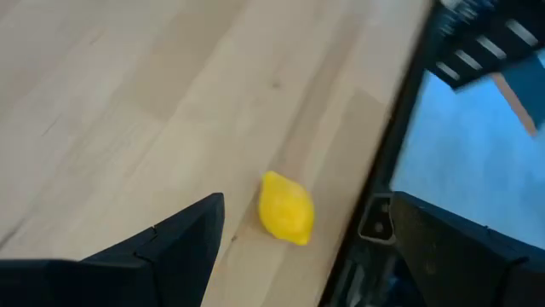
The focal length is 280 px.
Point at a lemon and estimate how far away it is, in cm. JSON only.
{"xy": [286, 207], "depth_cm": 21.4}
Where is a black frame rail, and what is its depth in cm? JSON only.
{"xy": [374, 223], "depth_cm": 24.7}
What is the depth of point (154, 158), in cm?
22.1
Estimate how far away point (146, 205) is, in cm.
21.2
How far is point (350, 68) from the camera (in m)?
0.297
